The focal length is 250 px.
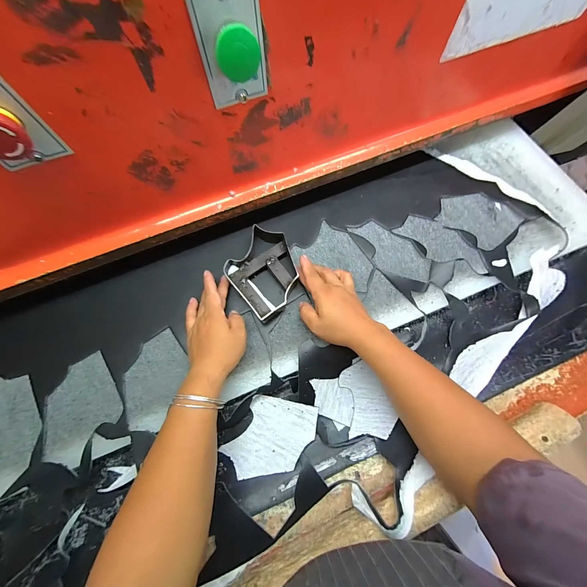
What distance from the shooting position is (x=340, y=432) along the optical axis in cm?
36.5

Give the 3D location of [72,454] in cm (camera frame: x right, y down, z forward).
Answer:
(-28.9, 21.1, 32.8)

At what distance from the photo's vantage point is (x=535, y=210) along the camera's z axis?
449 millimetres

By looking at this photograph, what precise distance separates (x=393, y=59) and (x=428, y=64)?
66mm

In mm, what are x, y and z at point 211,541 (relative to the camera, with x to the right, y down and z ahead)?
(-103, 311, 315)

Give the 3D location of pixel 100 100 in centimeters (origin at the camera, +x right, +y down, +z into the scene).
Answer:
(-17.4, -17.4, 22.6)

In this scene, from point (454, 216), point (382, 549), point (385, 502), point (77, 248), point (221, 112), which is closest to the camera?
point (382, 549)

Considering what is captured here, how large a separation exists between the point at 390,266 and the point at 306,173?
0.206 m

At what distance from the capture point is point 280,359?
0.376 m

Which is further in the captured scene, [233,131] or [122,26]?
[233,131]

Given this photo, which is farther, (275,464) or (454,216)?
(454,216)

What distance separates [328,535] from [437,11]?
622 mm

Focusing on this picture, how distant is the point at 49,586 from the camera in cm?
29.7

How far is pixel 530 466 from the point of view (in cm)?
23.6

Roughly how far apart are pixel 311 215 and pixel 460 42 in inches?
11.41

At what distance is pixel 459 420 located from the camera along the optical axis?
0.279 metres

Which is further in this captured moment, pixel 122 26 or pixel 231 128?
pixel 231 128

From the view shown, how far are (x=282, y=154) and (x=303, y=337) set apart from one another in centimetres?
27.0

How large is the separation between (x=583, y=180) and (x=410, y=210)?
1.501 meters

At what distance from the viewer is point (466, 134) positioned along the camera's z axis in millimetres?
510

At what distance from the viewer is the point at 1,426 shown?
1.115 ft

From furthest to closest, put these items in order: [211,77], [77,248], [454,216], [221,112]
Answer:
[454,216]
[77,248]
[221,112]
[211,77]

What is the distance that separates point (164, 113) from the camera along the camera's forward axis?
25.5cm
